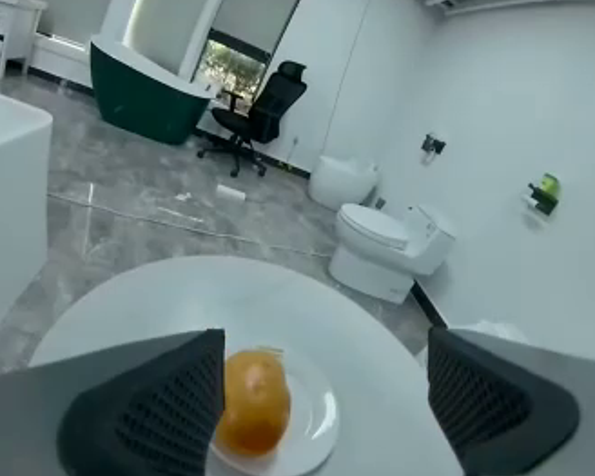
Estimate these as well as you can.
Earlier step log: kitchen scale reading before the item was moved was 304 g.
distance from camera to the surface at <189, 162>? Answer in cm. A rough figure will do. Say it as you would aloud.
Two hundred sixteen centimetres
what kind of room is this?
It looks like a bathroom or a bathroom showroom with a grey marbled floor.
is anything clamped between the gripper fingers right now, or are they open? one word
Open
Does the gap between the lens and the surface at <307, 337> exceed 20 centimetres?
Yes
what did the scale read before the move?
304 g
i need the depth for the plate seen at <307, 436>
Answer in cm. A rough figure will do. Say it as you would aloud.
Twenty-five centimetres
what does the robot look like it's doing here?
It seems to be picking up or putting down an orange, bread-like item.
